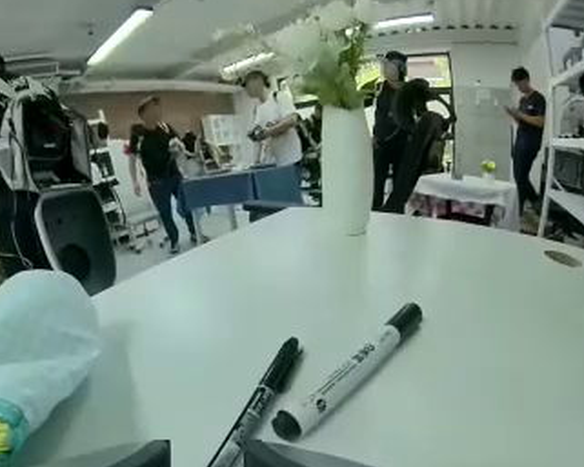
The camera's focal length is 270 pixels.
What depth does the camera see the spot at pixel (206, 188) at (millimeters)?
2197 mm
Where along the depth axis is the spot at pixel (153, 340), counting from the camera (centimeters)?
19.9 cm
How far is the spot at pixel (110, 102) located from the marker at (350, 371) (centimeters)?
489.0 cm
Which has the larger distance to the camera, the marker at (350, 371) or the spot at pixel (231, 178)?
The spot at pixel (231, 178)
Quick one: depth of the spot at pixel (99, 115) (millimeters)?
3362 mm
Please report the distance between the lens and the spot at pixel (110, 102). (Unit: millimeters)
3614 mm
